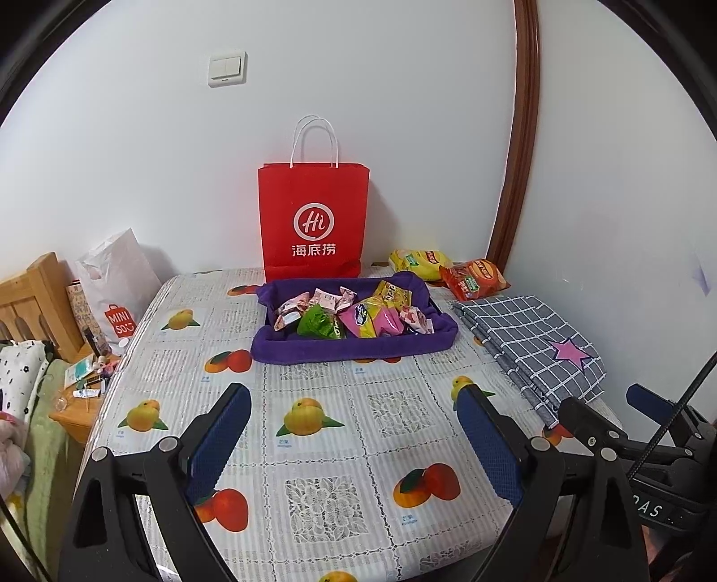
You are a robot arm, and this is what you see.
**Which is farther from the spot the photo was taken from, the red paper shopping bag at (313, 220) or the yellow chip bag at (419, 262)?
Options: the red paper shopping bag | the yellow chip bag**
the yellow chip bag

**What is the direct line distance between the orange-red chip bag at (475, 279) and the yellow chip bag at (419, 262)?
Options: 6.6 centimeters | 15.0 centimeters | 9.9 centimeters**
15.0 centimeters

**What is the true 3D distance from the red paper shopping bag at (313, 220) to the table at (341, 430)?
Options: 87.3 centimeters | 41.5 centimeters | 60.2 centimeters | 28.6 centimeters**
41.5 centimeters

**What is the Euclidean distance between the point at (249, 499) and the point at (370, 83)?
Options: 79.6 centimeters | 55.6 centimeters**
79.6 centimeters

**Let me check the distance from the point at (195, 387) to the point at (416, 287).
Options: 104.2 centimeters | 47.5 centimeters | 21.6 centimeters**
47.5 centimeters

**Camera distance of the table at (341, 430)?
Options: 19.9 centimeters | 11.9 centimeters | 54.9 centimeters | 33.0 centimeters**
33.0 centimeters

